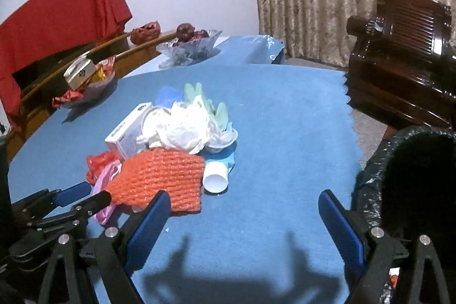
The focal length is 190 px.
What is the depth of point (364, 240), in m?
0.062
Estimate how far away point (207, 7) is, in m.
1.694
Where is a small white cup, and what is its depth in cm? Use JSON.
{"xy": [216, 180], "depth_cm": 20.4}
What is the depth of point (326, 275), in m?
0.128
